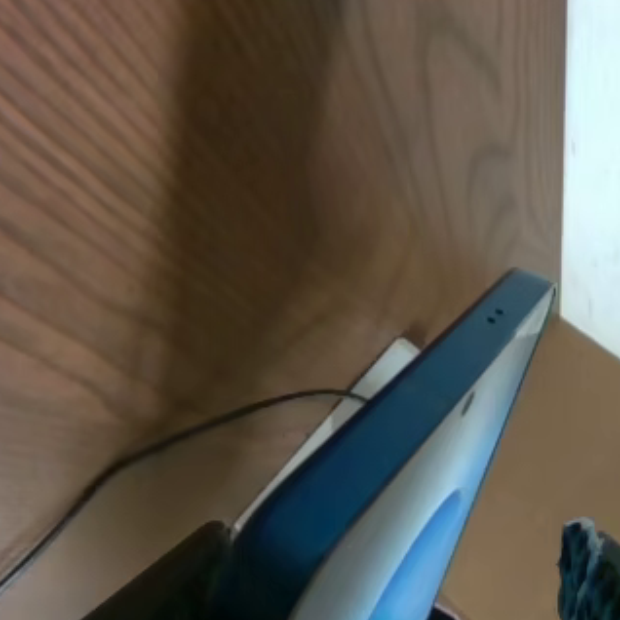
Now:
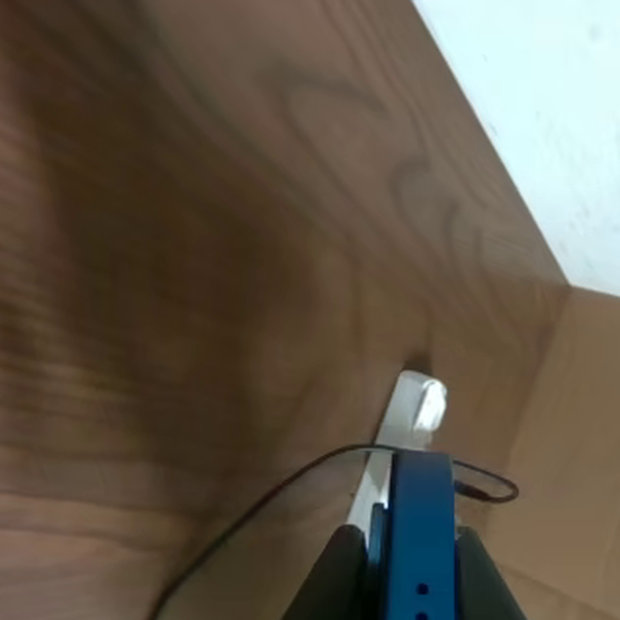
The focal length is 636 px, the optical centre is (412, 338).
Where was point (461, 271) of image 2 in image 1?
[486, 267]
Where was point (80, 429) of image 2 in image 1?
[120, 279]
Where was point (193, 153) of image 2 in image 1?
[334, 55]
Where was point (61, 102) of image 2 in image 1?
out of view
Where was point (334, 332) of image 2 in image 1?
[365, 278]
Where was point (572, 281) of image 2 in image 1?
[563, 314]
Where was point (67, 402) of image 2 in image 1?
[120, 247]
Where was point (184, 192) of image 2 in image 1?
[309, 89]
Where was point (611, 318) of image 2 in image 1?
[586, 363]
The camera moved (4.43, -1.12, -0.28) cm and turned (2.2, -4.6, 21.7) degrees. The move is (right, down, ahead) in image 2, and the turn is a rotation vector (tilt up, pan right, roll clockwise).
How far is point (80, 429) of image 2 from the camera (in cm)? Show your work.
Same point in image 1: (120, 279)
Lens distortion: small
With the camera's turn undone = (120, 279) rotated by (-2.2, 4.6, -21.7) degrees = (182, 404)
Shift in x = 182 - 80 = 102 px
Pixels from centre = 182 - 412 = -230 px
Depth = (focal length * move right - pixels from centre * move ahead) / shift = (636 * 4.43 - (-230) * (-0.28)) / 102 = (2817.48 - 64.4) / 102 = 2753.08 / 102 = 27.0 cm
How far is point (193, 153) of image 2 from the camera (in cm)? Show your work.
Same point in image 1: (334, 55)
Lens distortion: small
With the camera's turn undone = (334, 55) rotated by (-2.2, 4.6, -21.7) degrees = (293, 124)
Shift in x = 293 - 193 = 100 px
Pixels from centre = 293 - 412 = -119 px
Depth = (focal length * move right - pixels from centre * move ahead) / shift = (636 * 4.43 - (-119) * (-0.28)) / 100 = (2817.48 - 33.32) / 100 = 2784.16 / 100 = 27.8 cm
